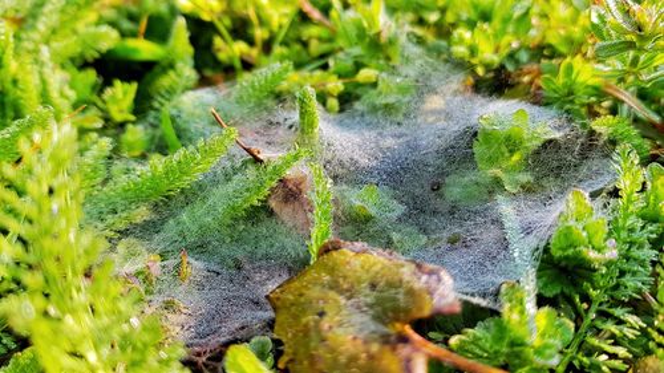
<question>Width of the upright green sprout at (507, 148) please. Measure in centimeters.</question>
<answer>roughly 2.1 centimeters</answer>
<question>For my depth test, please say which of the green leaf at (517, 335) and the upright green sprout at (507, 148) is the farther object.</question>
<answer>the upright green sprout</answer>
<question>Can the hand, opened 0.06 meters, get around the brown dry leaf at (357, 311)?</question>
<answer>yes</answer>
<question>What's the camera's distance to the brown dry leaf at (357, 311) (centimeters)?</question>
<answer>roughly 23.6 centimeters</answer>
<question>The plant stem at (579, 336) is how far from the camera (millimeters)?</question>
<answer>roughly 241 millimeters</answer>
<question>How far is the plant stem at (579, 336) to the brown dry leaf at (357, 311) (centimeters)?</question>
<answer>roughly 5.3 centimeters</answer>
